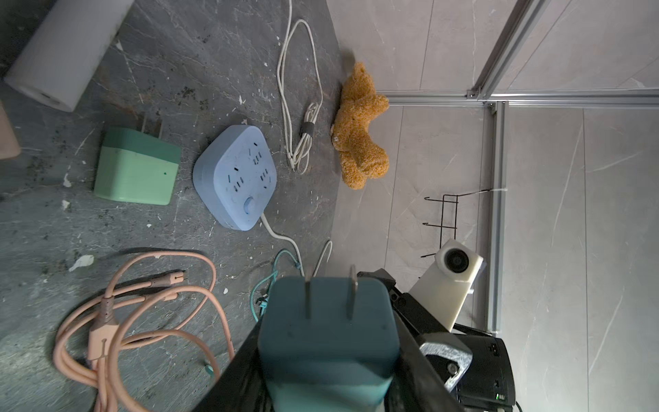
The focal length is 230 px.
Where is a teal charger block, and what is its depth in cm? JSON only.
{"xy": [328, 356], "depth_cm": 6.6}
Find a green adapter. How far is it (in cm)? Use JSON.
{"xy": [138, 160], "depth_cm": 15.6}
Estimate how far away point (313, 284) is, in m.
0.081
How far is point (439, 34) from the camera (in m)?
0.561
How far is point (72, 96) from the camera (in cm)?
12.6
